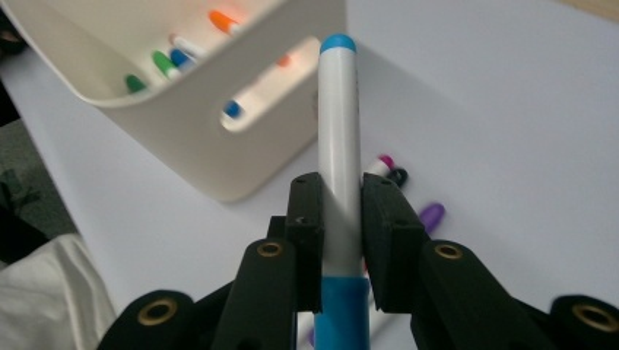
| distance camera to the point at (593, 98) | 27.1 centimetres |
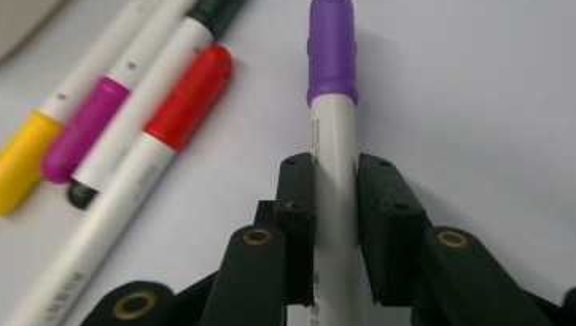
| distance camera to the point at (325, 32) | 11.6 centimetres |
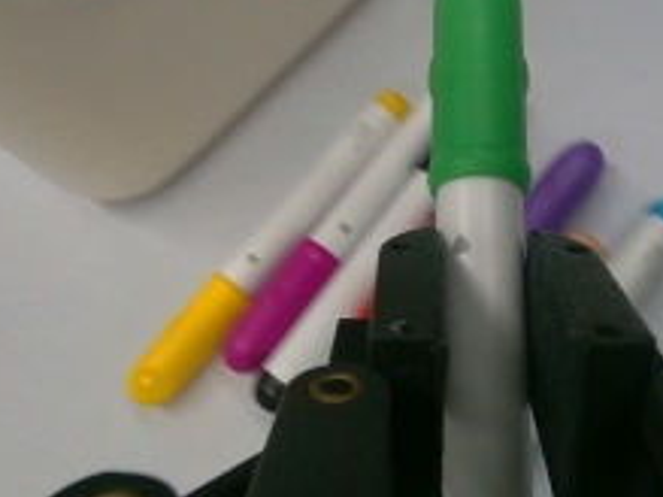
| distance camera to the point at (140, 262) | 25.3 centimetres |
